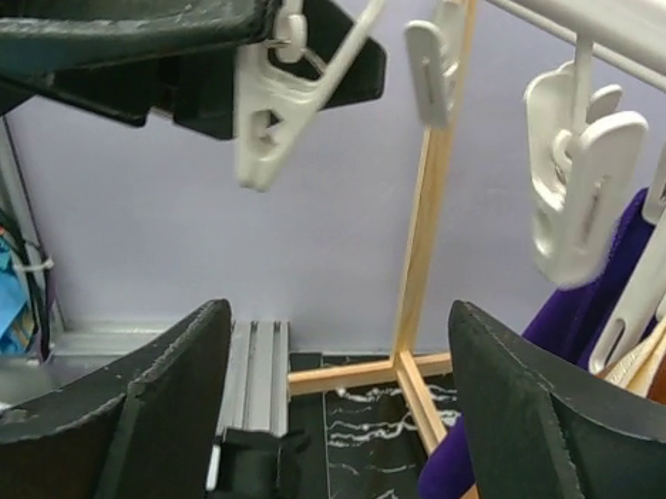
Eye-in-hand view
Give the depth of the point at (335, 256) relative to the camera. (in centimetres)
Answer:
68.1cm
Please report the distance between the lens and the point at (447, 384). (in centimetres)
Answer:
67.1cm
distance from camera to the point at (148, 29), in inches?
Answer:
4.2in
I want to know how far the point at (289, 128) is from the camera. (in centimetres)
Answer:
11.7cm
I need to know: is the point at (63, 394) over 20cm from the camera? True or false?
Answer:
false
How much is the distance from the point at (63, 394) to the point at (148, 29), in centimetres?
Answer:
6.8cm
